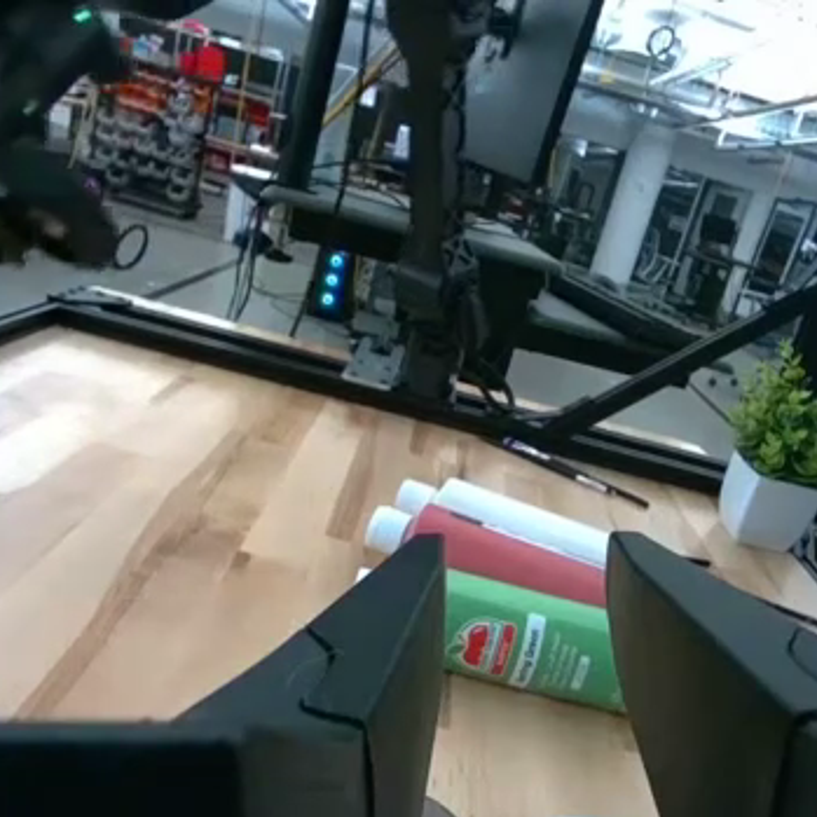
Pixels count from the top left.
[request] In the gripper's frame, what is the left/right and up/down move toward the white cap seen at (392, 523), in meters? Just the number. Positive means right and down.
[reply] (-0.055, 0.158)
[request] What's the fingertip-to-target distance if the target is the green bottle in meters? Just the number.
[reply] 0.275
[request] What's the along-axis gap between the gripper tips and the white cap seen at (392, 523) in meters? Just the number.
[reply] 0.322
